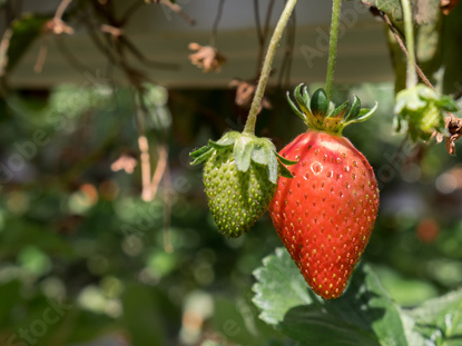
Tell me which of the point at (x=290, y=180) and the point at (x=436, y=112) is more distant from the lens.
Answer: point at (x=290, y=180)
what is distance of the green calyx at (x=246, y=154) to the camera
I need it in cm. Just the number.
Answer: 26.4
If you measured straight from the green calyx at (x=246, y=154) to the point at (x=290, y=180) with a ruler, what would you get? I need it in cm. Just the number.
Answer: 2.1
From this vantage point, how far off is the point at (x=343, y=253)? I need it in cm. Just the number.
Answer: 27.3
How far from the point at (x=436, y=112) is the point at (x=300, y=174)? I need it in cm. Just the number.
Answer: 5.0
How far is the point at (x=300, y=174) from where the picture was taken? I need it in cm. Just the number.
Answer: 27.4
